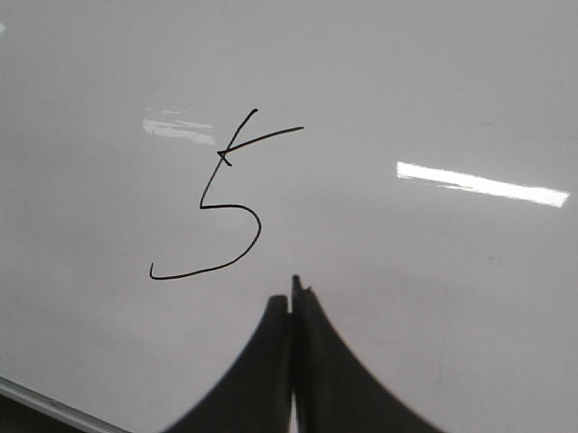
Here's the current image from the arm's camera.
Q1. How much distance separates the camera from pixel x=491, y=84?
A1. ~0.338 meters

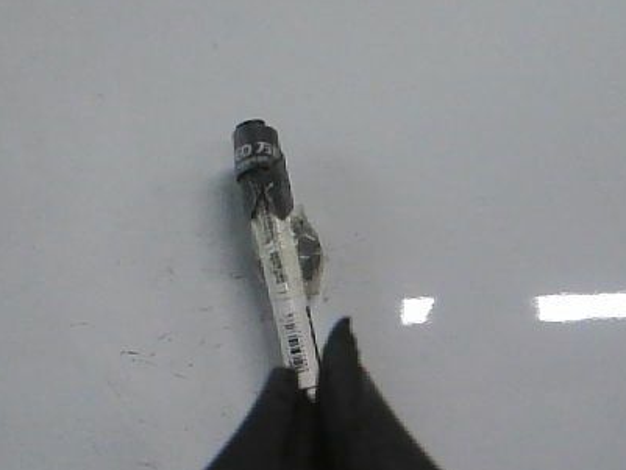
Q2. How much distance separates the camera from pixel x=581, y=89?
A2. ~0.344 meters

